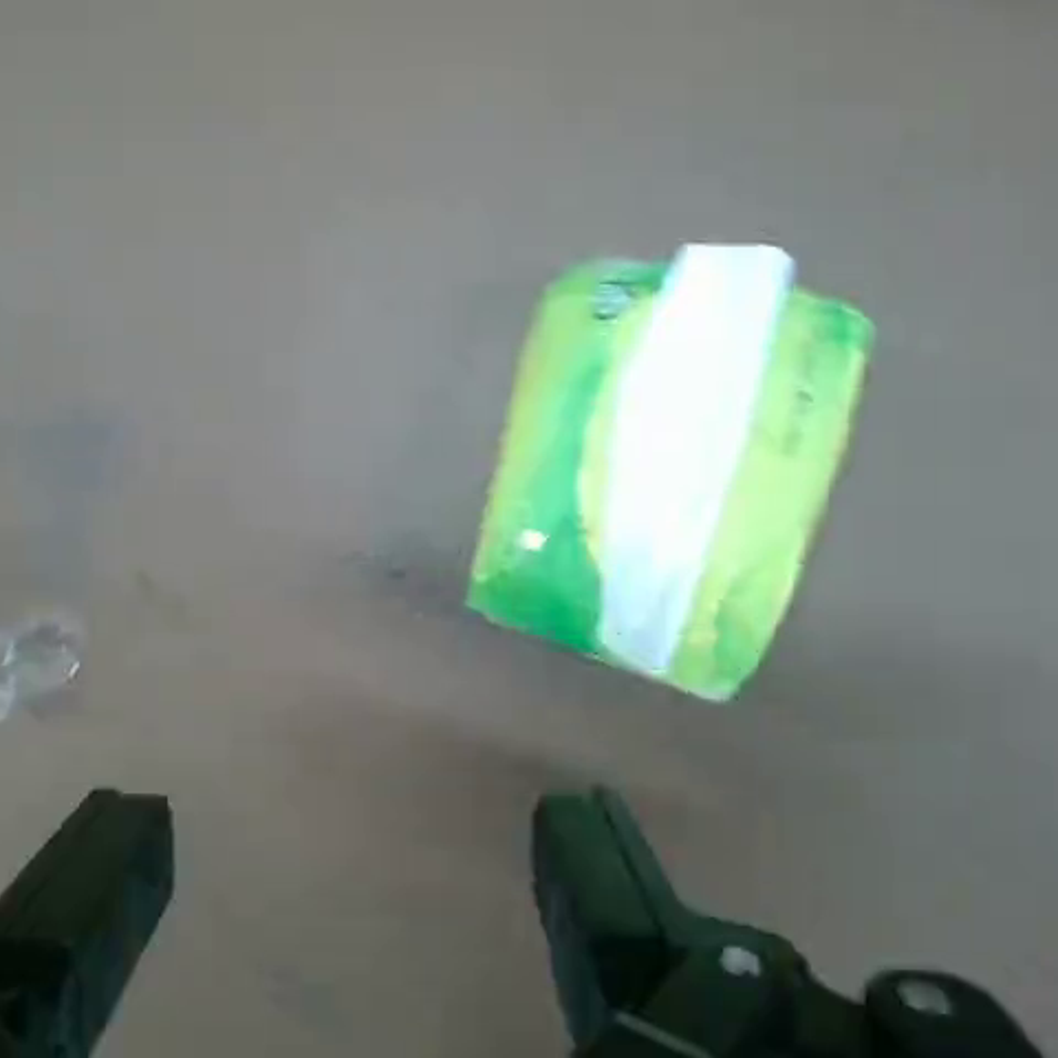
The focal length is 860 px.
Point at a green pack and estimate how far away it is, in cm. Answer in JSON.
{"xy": [686, 391], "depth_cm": 25.8}
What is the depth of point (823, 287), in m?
0.32
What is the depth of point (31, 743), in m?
0.39
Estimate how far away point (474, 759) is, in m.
0.35
